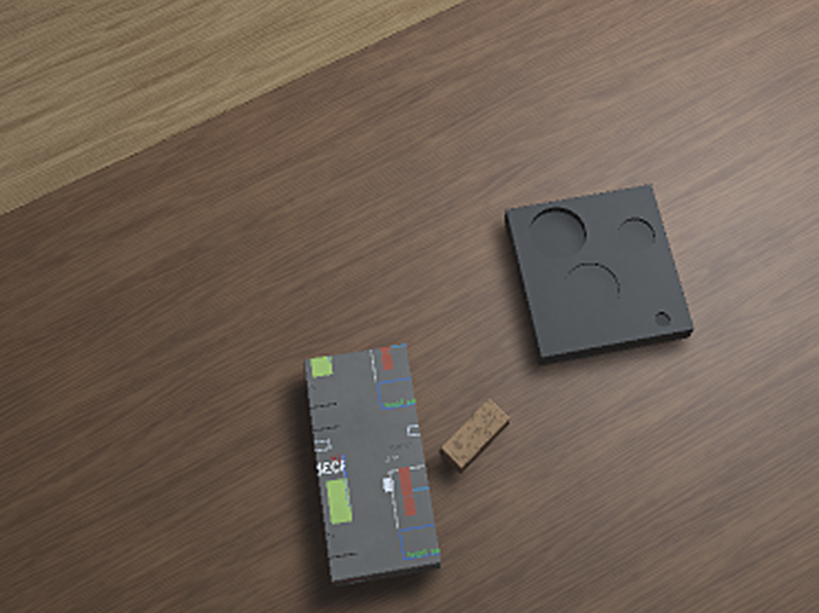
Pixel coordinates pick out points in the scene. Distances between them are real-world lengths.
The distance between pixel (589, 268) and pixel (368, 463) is 22.9 cm.
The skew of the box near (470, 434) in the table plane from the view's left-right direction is 45°.
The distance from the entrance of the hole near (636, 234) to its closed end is 0.4 cm.
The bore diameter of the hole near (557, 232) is 4.5 cm.
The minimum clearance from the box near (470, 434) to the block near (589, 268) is 5.0 cm.
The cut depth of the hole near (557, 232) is 0.9 cm.
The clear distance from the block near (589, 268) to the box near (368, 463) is 9.9 cm.
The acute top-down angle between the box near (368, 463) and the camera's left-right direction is 81°.
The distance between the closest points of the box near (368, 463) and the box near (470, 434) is 1.3 cm.
